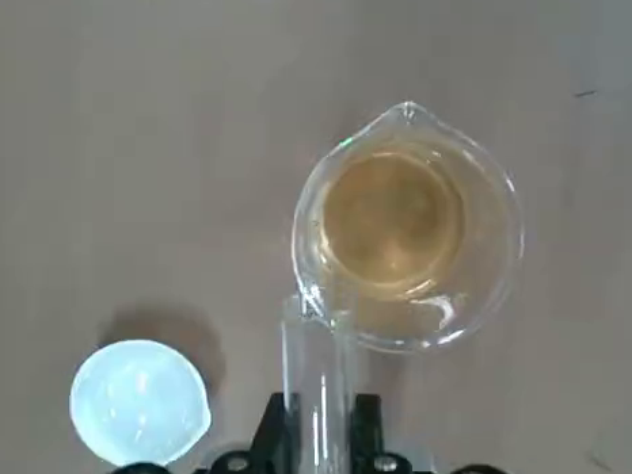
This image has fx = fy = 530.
Prompt: What depth would a depth sensor at the camera report for the small white dish @ <140, 402>?
A. 0.060m
B. 0.561m
C. 0.266m
D. 0.126m
Response: C

Prompt: Along the viewing direction, how far away is the spot at pixel <56, 327>?
A. 0.763m
B. 0.465m
C. 0.283m
Response: C

Prompt: Could you work out the distance between the spot at pixel <56, 327> and the small white dish @ <140, 402>?
A. 0.017m
B. 0.062m
C. 0.033m
Response: B

Prompt: How far is the spot at pixel <21, 39> away from the spot at pixel <140, 436>?
A. 0.102m
B. 0.203m
Response: B

Prompt: So how far away from us is the spot at pixel <170, 165> in this picture?
A. 0.146m
B. 0.271m
C. 0.079m
Response: B

Prompt: How much more depth does the spot at pixel <140, 436> have than the spot at pixel <337, 339>?
A. 0.136m
B. 0.088m
Response: B

Prompt: What's the distance from my viewpoint to the spot at pixel <21, 39>?
A. 0.265m
B. 0.375m
Response: A

